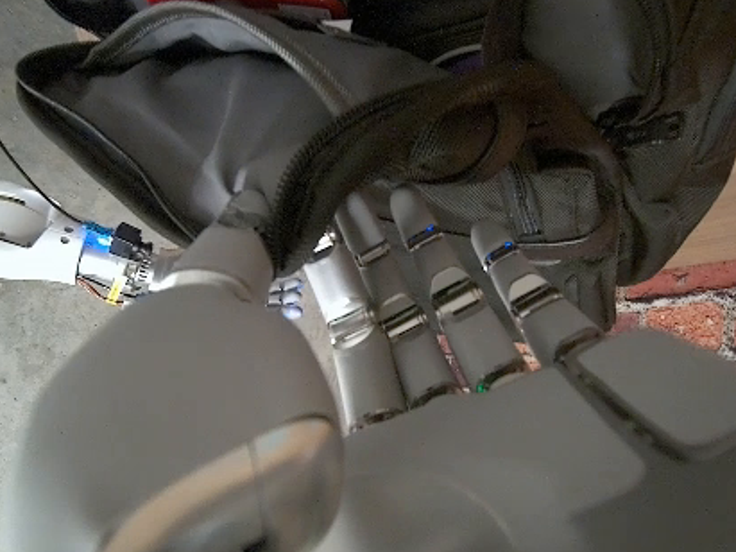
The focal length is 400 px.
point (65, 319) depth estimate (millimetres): 803
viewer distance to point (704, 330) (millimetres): 464
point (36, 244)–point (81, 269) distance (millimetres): 44
